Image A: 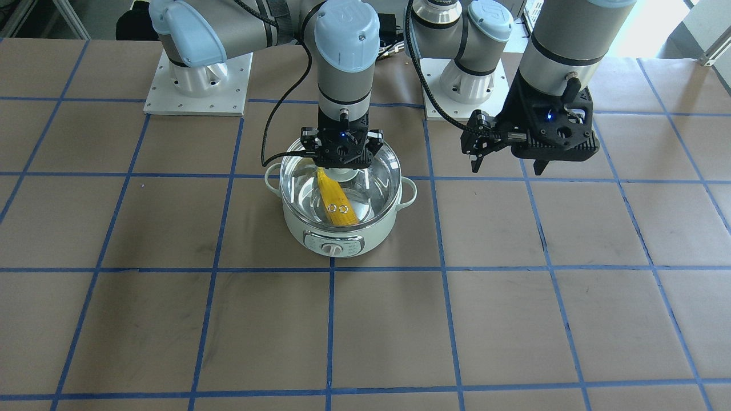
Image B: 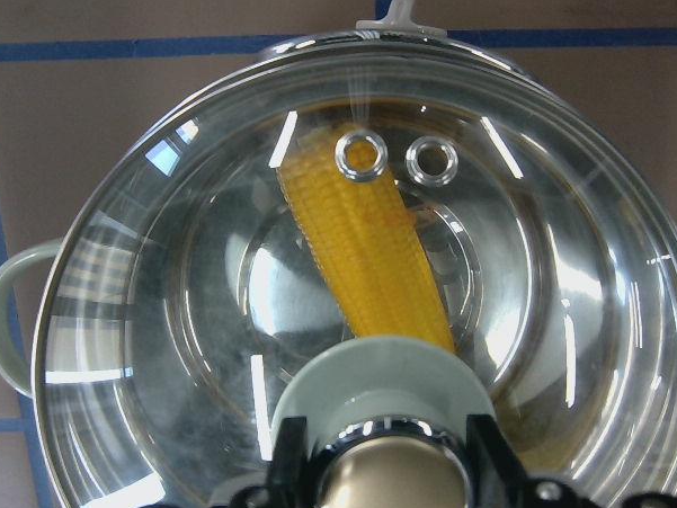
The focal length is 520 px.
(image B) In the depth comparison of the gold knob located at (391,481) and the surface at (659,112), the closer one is the gold knob located at (391,481).
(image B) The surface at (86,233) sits eighteen centimetres from the camera.
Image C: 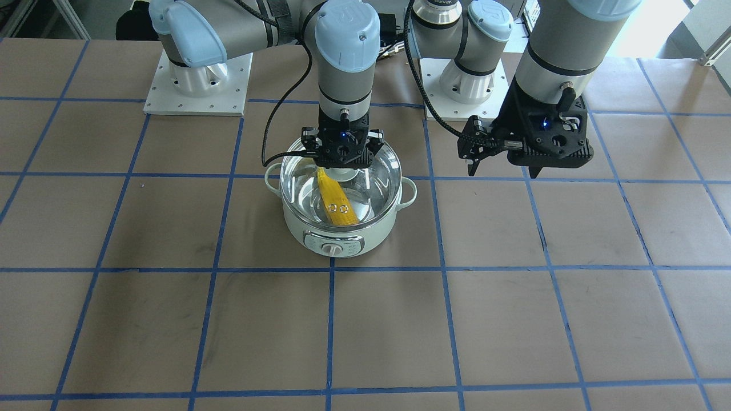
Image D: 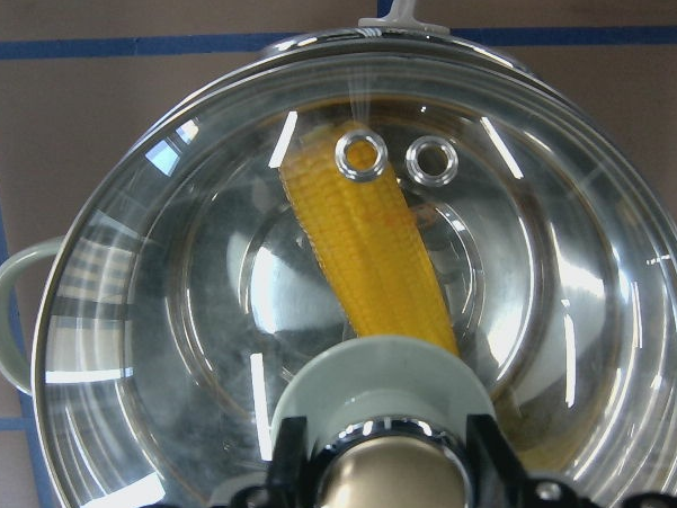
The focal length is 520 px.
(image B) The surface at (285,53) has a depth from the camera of seventeen centimetres.
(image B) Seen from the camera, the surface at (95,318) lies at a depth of twenty centimetres.
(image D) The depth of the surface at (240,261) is twenty-seven centimetres.
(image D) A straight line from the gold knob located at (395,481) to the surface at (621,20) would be twenty-nine centimetres long.
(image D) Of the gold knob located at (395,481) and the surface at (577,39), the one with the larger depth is the surface at (577,39).
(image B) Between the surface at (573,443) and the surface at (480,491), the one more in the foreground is the surface at (480,491).
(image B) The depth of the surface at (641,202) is eighteen centimetres.
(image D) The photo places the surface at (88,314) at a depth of twenty centimetres.
